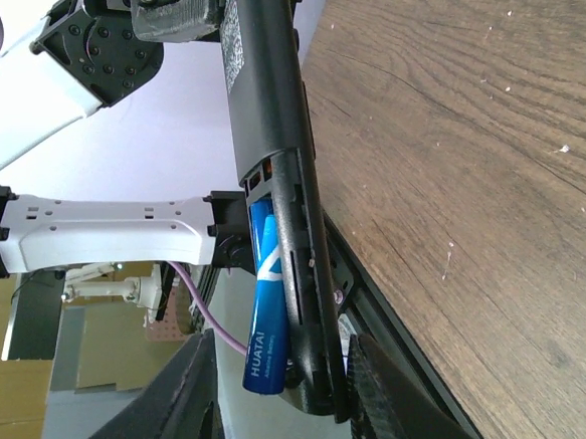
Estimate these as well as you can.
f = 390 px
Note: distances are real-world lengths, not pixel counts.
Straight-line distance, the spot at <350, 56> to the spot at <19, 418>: 367.3 centimeters.
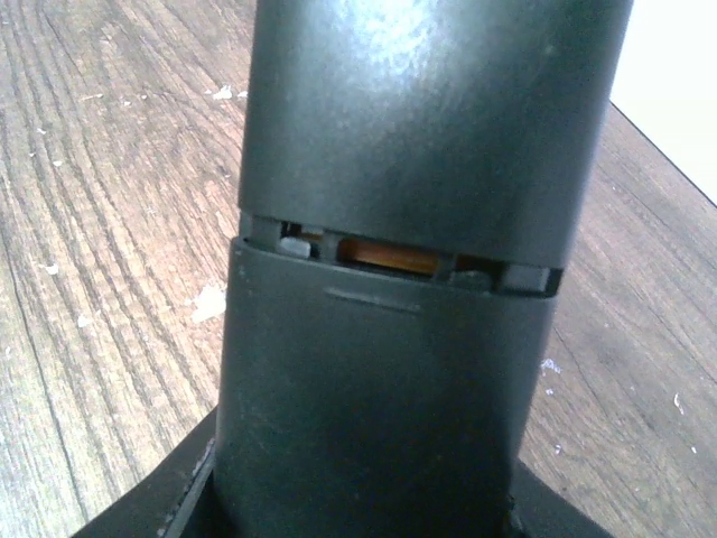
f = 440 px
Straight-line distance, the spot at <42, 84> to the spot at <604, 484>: 40.6 centimeters.
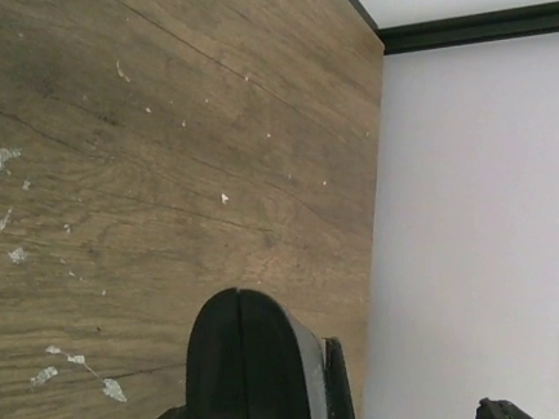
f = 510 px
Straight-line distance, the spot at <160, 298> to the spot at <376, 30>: 57.1 centimeters.
